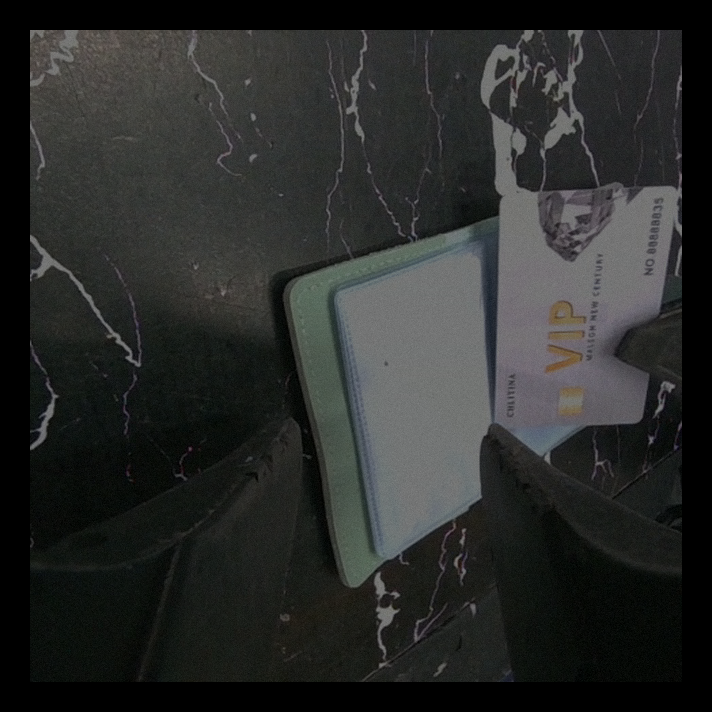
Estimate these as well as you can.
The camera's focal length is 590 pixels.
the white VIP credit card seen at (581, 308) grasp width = 0.053 m.
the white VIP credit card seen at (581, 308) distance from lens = 0.192 m.
